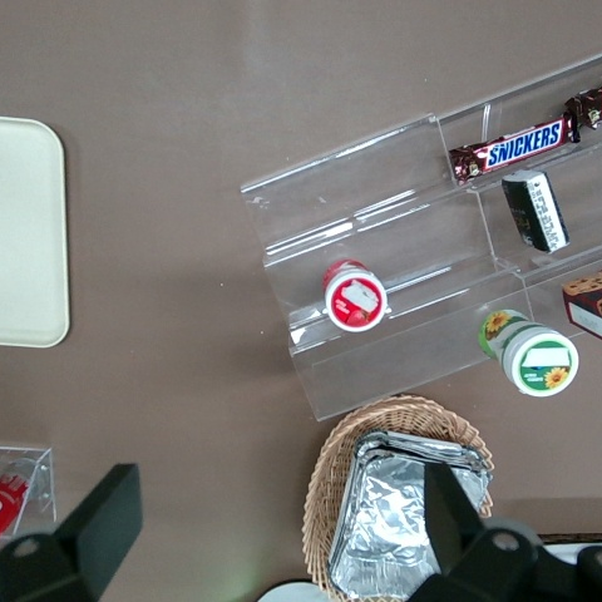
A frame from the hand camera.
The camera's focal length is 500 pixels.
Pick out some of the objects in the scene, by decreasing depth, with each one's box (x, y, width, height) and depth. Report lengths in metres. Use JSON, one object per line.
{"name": "wicker basket", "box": [302, 395, 191, 206], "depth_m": 0.608}
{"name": "silver foil package", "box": [329, 431, 161, 168], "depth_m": 0.560}
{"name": "Snickers chocolate bar", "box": [449, 110, 129, 73], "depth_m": 0.503}
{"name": "small black box", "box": [502, 171, 67, 81], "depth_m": 0.436}
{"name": "white red-labeled container", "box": [324, 260, 64, 72], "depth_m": 0.409}
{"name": "white green-labeled container", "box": [479, 310, 99, 86], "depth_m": 0.363}

